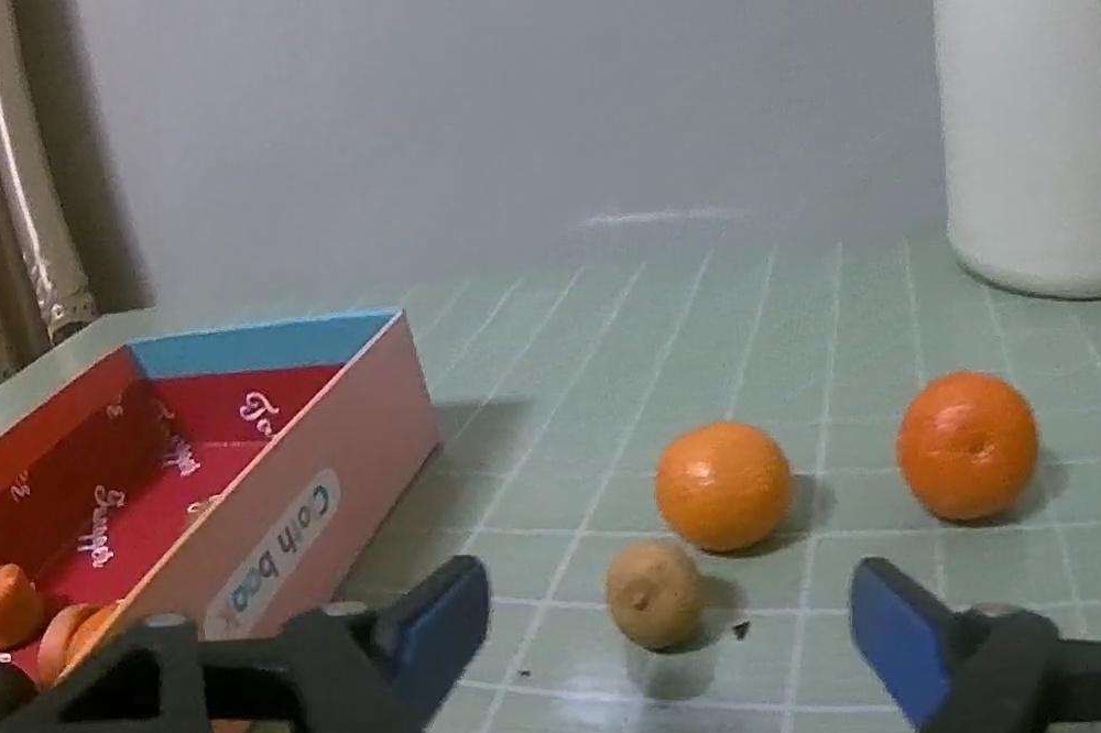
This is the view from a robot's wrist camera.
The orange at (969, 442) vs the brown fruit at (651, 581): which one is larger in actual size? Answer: the orange
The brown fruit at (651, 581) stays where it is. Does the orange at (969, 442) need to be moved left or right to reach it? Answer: left
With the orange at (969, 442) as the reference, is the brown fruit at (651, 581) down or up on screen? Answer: down
